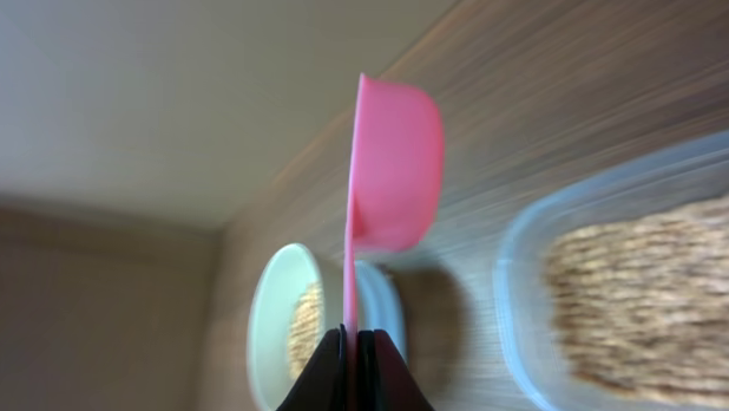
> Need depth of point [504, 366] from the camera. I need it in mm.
287 millimetres
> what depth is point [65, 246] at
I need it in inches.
36.5 inches
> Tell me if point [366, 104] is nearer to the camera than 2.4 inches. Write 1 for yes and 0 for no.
0
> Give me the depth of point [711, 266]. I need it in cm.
17.8 centimetres
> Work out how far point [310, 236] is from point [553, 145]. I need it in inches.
15.8 inches
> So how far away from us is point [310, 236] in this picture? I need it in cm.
60.8 centimetres
